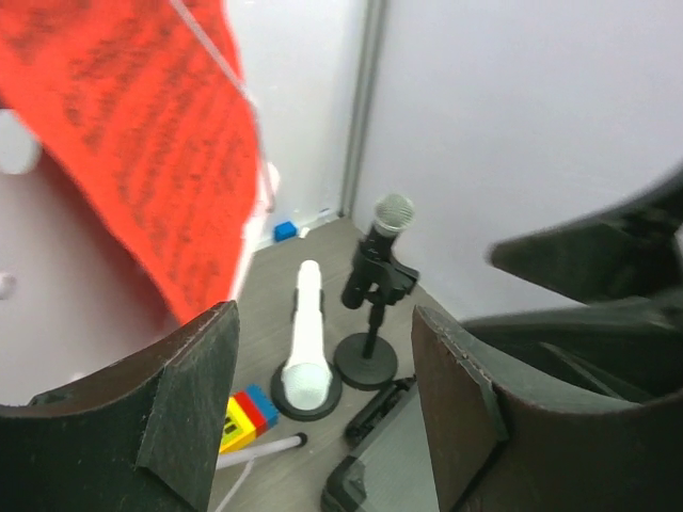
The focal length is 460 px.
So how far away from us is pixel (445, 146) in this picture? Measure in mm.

813 millimetres, roughly.

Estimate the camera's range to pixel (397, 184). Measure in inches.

I'd estimate 37.0 inches.

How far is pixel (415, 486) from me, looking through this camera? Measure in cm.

It's roughly 54.9 centimetres from the lens.

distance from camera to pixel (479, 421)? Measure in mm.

Estimated at 83 millimetres.

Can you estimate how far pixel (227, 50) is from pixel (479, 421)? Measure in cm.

Straight line: 29.4 centimetres.

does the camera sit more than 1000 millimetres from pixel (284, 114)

Nope

